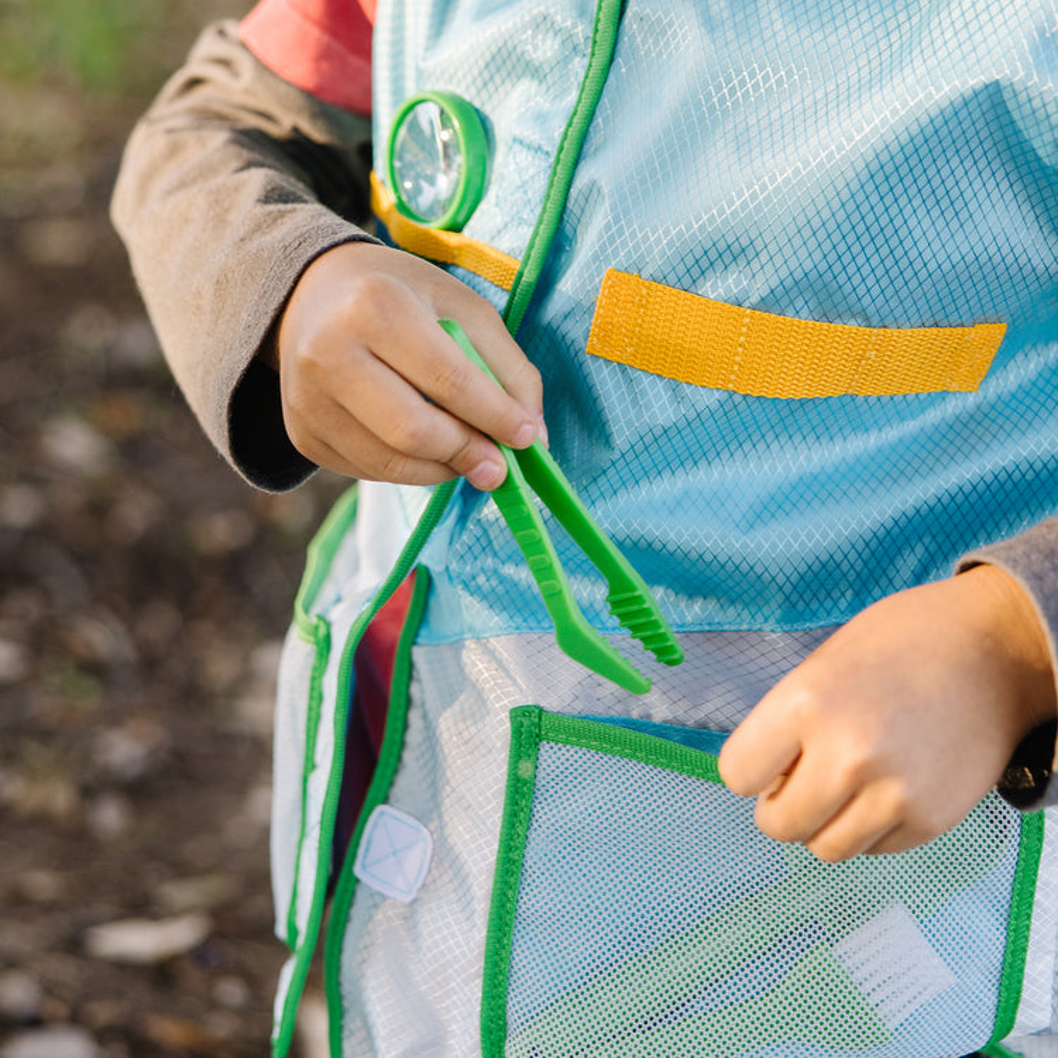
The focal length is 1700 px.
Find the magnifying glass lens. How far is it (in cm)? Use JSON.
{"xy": [428, 161], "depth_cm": 61.7}
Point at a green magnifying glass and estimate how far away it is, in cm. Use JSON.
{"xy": [438, 160], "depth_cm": 61.3}
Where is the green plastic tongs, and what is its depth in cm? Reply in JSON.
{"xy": [593, 543], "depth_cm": 55.4}
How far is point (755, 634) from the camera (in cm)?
60.7
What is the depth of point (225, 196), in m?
0.651
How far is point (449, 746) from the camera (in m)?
0.614
